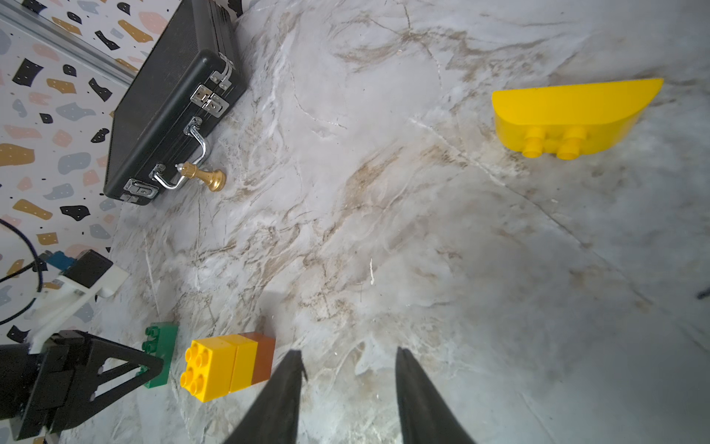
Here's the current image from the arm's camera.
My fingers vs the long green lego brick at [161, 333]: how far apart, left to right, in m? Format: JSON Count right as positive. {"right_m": -0.231}
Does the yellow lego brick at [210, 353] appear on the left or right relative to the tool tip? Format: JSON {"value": "left"}
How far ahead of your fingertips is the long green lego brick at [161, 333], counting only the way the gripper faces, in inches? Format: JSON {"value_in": 5.8}
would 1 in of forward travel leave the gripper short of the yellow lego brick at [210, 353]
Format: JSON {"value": true}
